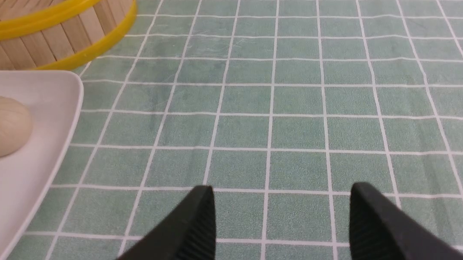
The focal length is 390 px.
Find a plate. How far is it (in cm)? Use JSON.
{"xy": [18, 174], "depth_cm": 30.3}
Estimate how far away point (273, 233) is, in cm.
26.9
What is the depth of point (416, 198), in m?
0.284
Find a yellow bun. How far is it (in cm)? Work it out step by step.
Position in the image: (7, 123)
Edges: (7, 97), (7, 154)
Apparent size = 154 − 97 = 57 px
Real size ≈ 4.5 cm
Depth = focal length × real size / apparent size = 390 × 4.5 / 57 = 30.8 cm
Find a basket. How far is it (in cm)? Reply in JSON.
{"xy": [59, 5], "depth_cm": 35.8}
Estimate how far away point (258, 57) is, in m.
0.401
